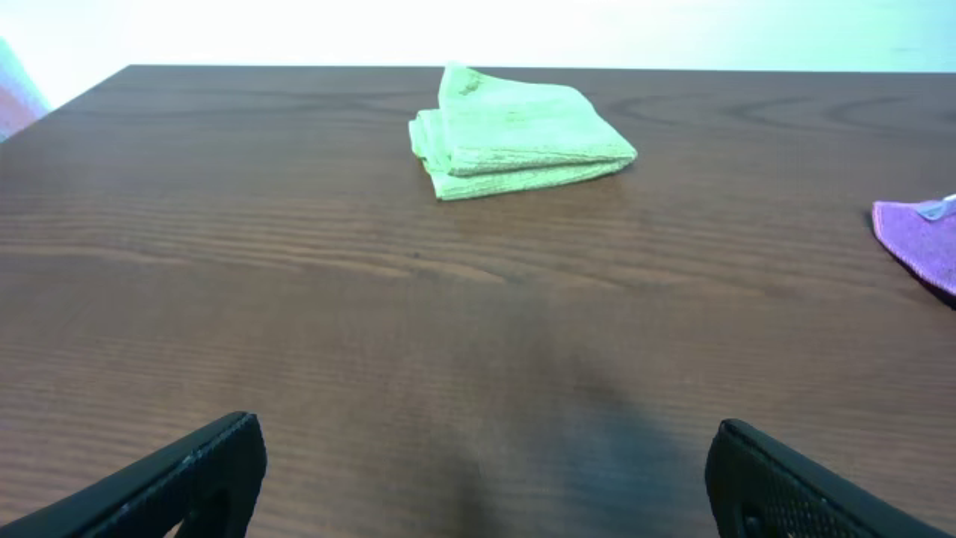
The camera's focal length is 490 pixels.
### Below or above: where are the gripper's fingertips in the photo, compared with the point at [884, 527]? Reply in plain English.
The gripper's fingertips appear above the point at [884, 527] in the photo.

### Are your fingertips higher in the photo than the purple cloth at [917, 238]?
No.

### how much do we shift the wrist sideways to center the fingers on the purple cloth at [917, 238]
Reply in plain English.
In the left-right direction, the purple cloth is displaced from the claw by 11.5 in right.

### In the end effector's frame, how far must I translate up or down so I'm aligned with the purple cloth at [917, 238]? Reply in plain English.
The gripper's vertical error to the purple cloth at [917, 238], expressed in its own frame, is 2.0 in down.

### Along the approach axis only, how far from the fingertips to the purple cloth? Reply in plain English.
The gripper's remaining advance to be level with the purple cloth is 9.0 in.

